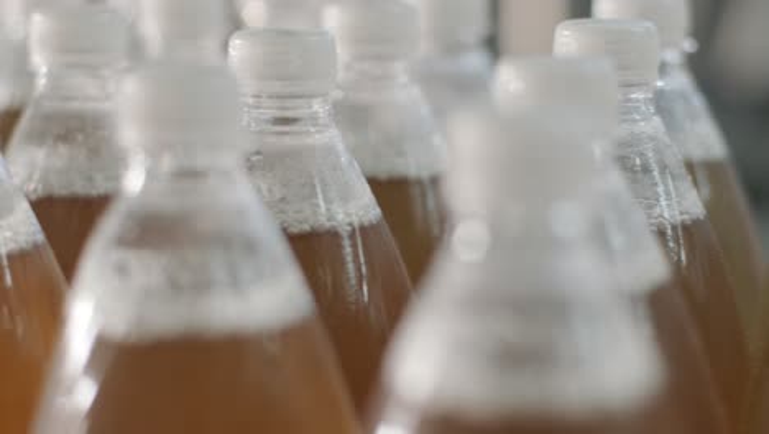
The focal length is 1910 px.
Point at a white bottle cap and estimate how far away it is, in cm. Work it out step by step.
Position in the image: (513, 160)
Edges: (452, 158), (594, 165)
Span in pixels = √((594 - 452)² + (165 - 158)²) = 142 px
Real span ≈ 3.0 cm
Distance from the camera = focal length · real span / span in pixels = 1910 · 3.0 / 142 = 40.4 cm
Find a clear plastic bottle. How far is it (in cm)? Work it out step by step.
Position in the image: (319, 194)
Edges: (263, 30), (365, 401)
Span in pixels = √((365 - 263)² + (401 - 30)²) = 385 px
Real span ≈ 11.2 cm
Distance from the camera = focal length · real span / span in pixels = 1910 · 11.2 / 385 = 55.6 cm
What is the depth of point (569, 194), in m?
0.400
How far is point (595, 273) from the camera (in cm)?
40.5
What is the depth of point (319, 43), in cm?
53.5
